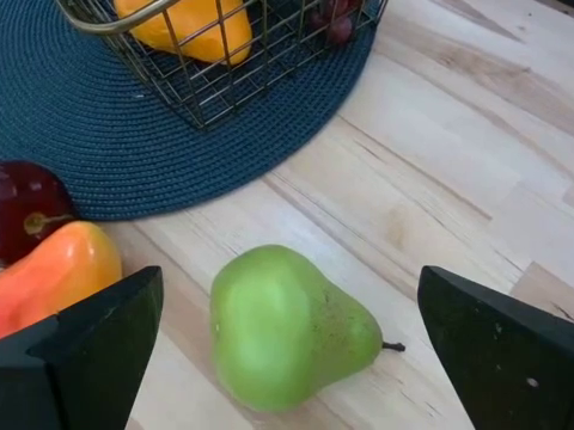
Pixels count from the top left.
distant one of pixel (x=68, y=226), pixel (x=312, y=183): Pixel (x=312, y=183)
camera-to-pixel (x=101, y=391) distance: 7cm
3D dist pixel (x=468, y=44) to pixel (x=181, y=358): 28cm
estimated depth of pixel (x=181, y=358): 22cm
line length pixel (x=101, y=391) to pixel (x=538, y=369): 8cm
viewer distance to pixel (x=237, y=379): 16cm
Distance (pixel (x=237, y=379), pixel (x=68, y=226)): 12cm
